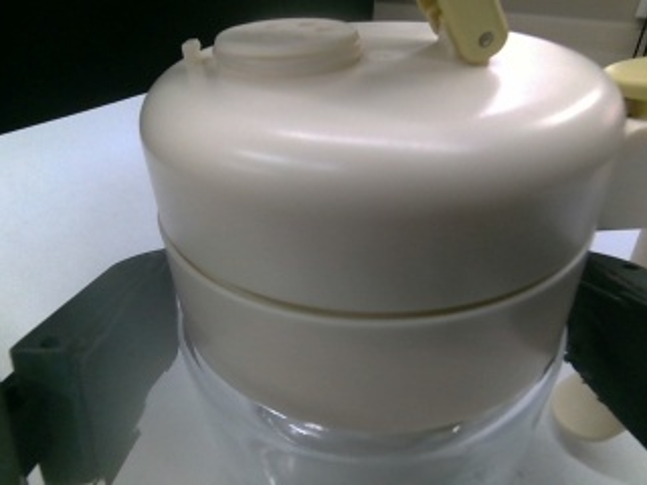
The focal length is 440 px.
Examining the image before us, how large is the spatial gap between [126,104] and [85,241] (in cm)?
24.1

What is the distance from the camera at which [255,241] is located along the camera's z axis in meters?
0.048

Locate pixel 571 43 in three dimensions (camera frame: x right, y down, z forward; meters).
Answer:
(0.637, -0.512, 1.115)

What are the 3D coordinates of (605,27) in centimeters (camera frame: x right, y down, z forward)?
(68.8, -52.5, 105.7)

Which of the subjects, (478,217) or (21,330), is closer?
(478,217)

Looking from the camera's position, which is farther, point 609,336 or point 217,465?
point 217,465

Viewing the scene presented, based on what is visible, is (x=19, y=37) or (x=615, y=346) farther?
(x=19, y=37)

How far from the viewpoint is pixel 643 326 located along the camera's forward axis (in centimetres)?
7.0

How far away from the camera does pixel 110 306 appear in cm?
6.7

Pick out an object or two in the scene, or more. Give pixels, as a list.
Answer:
- cream band (364, 354)

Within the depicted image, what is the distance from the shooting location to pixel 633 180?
2.59 inches

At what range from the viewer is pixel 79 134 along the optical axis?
0.365 metres

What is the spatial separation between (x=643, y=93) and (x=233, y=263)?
73mm

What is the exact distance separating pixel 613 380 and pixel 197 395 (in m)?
0.126

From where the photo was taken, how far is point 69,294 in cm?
20.1

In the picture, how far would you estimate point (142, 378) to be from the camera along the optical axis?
7.5 cm

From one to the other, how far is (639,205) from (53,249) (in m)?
0.251

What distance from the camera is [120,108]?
415mm
